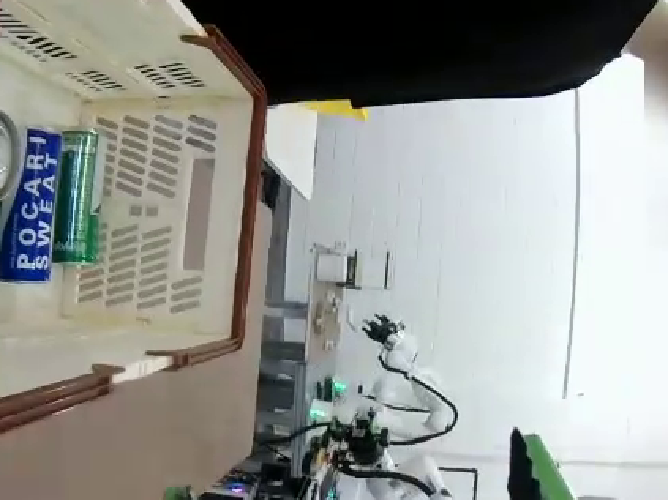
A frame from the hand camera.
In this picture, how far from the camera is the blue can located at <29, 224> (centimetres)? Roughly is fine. Approx. 46 cm.
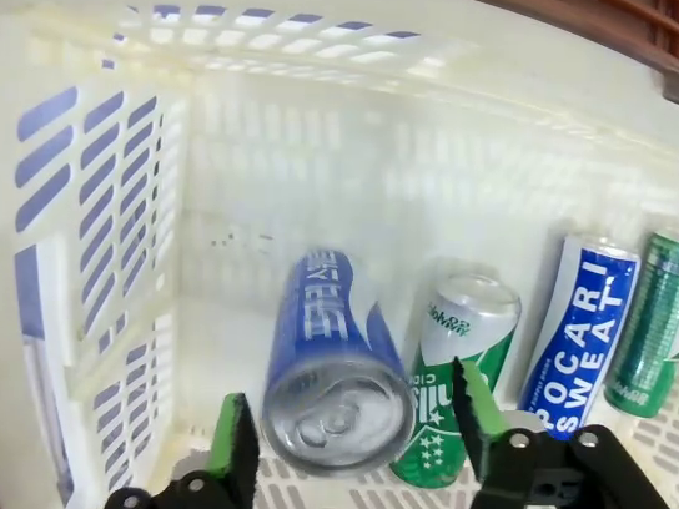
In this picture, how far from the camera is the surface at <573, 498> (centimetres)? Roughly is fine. Approx. 9 cm.
